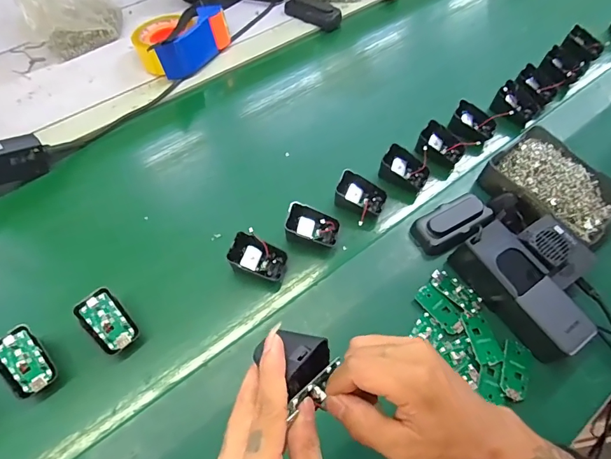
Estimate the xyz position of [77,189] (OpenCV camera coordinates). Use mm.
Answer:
(-362, -63, 641)

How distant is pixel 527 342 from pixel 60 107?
0.749 meters

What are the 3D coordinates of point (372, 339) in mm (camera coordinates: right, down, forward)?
(49, 80, 292)

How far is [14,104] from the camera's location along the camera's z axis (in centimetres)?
65.4

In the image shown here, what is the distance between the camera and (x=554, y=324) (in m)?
0.425

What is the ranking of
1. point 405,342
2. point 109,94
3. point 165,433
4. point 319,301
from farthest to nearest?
1. point 109,94
2. point 319,301
3. point 165,433
4. point 405,342

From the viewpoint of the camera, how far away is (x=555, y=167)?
1.746ft

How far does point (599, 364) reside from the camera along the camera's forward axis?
45.9 cm

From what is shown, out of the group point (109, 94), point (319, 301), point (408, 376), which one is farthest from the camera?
point (109, 94)

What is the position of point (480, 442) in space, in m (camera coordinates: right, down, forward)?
(0.110, 0.134, 0.253)

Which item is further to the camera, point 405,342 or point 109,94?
point 109,94

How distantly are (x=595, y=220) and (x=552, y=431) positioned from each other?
0.897 feet

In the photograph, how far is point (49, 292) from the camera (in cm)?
61.6

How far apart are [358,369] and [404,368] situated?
29 millimetres

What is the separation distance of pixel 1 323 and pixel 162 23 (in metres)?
0.530

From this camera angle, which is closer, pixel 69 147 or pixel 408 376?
pixel 408 376

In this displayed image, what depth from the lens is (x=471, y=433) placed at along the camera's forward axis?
0.820ft

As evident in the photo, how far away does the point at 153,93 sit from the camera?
0.668 meters

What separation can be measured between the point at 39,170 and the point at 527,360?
0.683 metres

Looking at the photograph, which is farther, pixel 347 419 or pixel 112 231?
pixel 112 231

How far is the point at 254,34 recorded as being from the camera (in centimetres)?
74.2

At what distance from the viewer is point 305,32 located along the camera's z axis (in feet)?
2.531

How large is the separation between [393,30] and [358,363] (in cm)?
71.8
